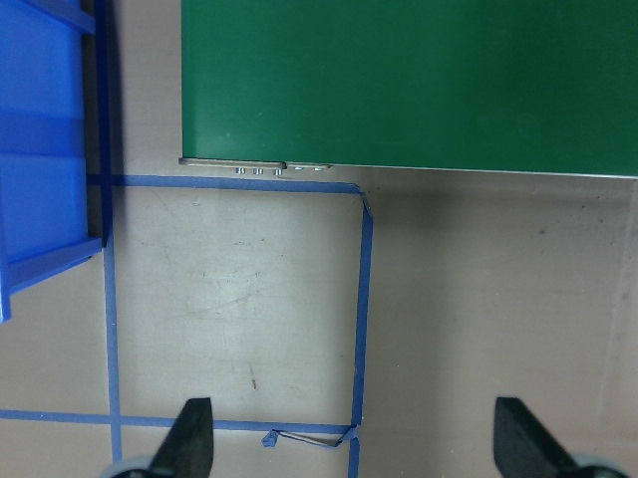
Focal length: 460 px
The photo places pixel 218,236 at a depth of 16.9in.
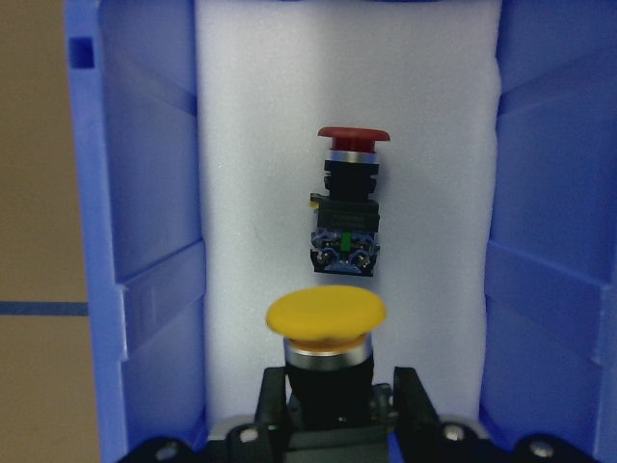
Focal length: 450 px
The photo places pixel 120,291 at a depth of 6.4in.
